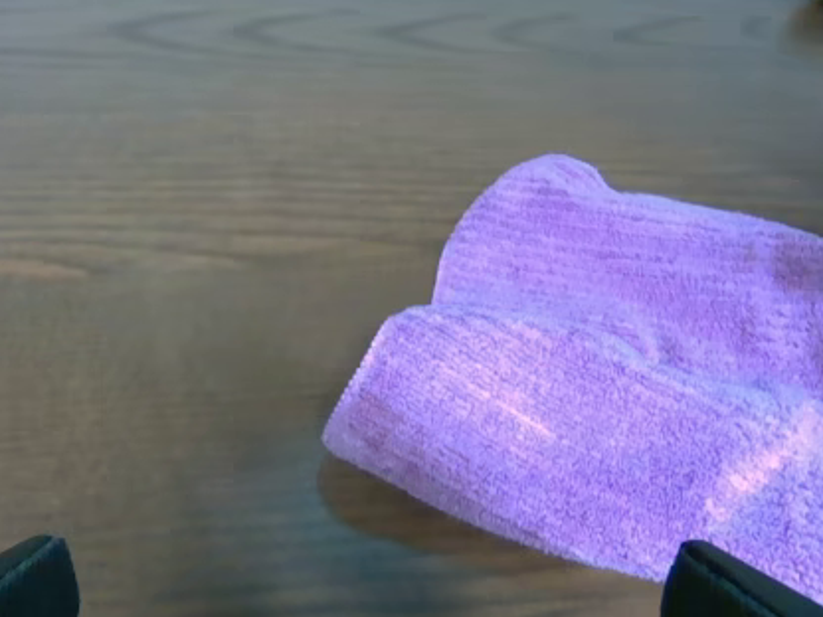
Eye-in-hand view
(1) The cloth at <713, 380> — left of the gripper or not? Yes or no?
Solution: no
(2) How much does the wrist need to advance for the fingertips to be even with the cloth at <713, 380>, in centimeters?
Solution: 14.8
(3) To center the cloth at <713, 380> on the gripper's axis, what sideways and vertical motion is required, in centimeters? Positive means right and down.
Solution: (13.6, 5.0)
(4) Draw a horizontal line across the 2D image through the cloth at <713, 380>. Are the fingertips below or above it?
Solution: below
